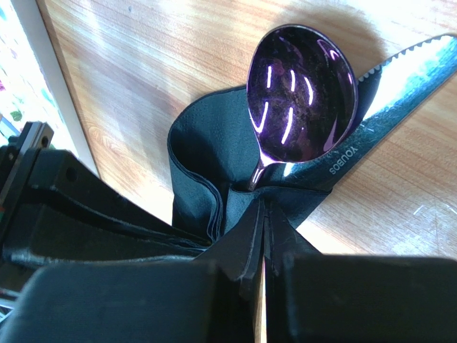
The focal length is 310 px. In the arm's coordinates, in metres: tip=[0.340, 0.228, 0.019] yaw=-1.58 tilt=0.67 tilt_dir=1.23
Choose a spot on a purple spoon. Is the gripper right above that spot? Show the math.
Purple spoon: at (300, 93)
Going straight down, the gripper lands at: (273, 195)
Gap right in the image ≈ 0.019 m
Gap up in the image ≈ 0.065 m
Image right, in the arm's axes = (cos(yaw), sin(yaw)) = (cos(-1.58), sin(-1.58)) = (-0.009, -1.000)
Image up, in the arm's axes = (-sin(yaw), cos(yaw)) = (1.000, -0.009)
Move = gap right · image right + gap up · image up = 0.019 · (-0.009, -1.000) + 0.065 · (1.000, -0.009) = (0.065, -0.020) m
Target = tip + move = (0.340, 0.228) + (0.065, -0.020) = (0.405, 0.208) m
Distance to move = √(0.065² + (-0.020)²) = 0.068 m
Lined up (within 0.02 m)? 0.068 ≥ 0.02, so no
